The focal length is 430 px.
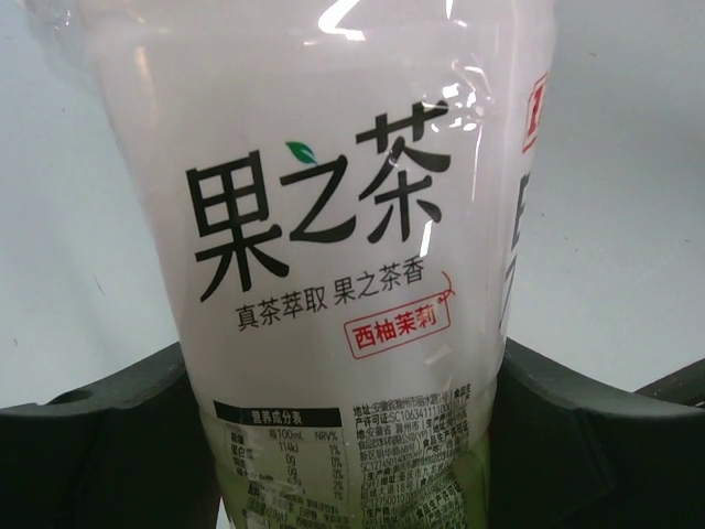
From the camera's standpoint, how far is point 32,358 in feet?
1.540

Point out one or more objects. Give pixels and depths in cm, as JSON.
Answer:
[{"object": "yellow-green bottle", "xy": [332, 219], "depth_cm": 6.5}]

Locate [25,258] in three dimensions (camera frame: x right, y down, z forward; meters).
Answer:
(-0.368, -0.011, 0.475)

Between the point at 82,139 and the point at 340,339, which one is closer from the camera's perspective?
the point at 340,339

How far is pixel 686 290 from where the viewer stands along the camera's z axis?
0.912 feet

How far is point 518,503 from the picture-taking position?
8.9 centimetres

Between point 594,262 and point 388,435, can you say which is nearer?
point 388,435

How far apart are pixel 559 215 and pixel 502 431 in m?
0.245

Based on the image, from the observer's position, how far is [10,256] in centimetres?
48.3

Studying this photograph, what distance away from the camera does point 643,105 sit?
287 millimetres

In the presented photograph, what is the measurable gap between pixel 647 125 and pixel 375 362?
1.014 ft

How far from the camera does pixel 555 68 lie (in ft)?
0.997

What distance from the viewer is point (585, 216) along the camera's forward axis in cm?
29.8

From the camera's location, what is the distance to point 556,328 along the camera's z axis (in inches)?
11.91

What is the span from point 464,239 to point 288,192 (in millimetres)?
29

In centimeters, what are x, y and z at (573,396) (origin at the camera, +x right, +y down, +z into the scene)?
(3.8, 2.2, 7.5)
